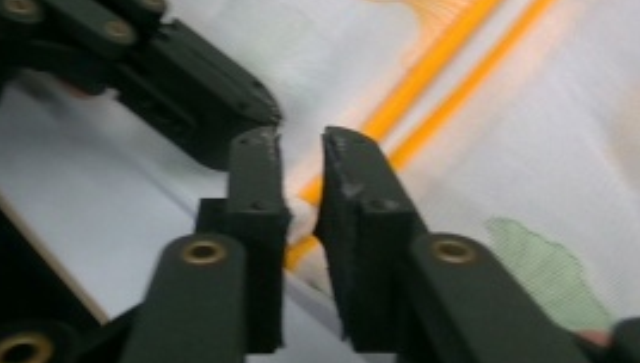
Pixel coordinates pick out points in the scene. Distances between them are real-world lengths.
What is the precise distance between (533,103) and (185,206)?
10.1 cm

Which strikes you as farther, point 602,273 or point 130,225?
point 130,225

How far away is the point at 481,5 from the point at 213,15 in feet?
0.295

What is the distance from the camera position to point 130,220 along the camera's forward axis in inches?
5.69

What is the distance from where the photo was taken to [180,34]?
0.431 ft

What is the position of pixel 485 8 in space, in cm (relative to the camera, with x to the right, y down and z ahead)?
(5.2, -5.5, 16.7)

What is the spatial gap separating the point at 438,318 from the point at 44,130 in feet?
0.492

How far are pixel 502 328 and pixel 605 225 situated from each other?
0.084 meters

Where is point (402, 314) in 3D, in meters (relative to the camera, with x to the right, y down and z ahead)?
(0.011, 0.019, 0.075)

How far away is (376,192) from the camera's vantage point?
79 mm

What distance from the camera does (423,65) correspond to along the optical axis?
0.159 metres

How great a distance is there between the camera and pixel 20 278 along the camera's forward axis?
0.683 feet

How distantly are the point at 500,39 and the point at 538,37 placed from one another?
0.035 ft

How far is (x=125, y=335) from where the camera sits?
62 mm

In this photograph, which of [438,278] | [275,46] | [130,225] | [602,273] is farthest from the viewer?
[275,46]

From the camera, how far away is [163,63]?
126mm

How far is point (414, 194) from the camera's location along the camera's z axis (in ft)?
0.453

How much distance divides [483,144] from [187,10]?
11.3 cm

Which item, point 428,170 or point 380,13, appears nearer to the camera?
point 428,170

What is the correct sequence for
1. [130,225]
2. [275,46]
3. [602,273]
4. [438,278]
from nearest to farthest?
[438,278], [602,273], [130,225], [275,46]

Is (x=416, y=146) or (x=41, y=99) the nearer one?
(x=416, y=146)

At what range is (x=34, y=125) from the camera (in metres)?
0.166

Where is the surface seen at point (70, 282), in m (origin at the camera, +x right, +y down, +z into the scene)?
(-0.069, 0.028, 0.139)
